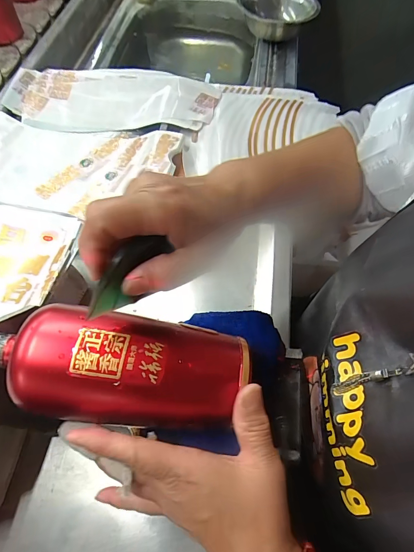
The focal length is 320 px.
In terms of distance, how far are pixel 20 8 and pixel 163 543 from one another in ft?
3.496

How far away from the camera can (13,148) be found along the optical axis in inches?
21.60

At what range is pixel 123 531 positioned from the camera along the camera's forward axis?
0.868ft

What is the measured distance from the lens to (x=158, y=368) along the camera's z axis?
212 millimetres

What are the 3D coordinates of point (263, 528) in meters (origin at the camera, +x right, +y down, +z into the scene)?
(0.034, 0.153, 0.174)

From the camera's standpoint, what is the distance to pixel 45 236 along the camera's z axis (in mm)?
374

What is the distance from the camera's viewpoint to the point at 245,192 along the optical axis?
23.5 cm

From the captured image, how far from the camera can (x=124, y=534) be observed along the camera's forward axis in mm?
263

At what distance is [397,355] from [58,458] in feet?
1.035

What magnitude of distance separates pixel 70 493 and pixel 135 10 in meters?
0.980

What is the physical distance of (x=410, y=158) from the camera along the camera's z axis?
254 millimetres

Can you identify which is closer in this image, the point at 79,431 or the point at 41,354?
the point at 79,431

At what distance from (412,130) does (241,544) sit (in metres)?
0.328

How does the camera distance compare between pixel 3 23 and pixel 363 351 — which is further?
pixel 3 23

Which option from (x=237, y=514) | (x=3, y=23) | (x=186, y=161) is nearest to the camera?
(x=237, y=514)

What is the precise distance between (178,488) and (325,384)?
0.426 ft

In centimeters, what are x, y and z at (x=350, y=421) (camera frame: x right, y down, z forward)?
(9.9, 10.1, 20.3)

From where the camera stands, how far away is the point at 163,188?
192 millimetres

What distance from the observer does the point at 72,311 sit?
9.65 inches

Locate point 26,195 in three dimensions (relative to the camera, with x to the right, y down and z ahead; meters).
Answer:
(-0.253, -0.111, 0.486)

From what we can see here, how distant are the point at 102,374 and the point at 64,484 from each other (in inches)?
6.59

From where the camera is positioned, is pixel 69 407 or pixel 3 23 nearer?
pixel 69 407

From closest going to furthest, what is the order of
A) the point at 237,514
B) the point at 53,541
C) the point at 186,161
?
the point at 237,514
the point at 53,541
the point at 186,161
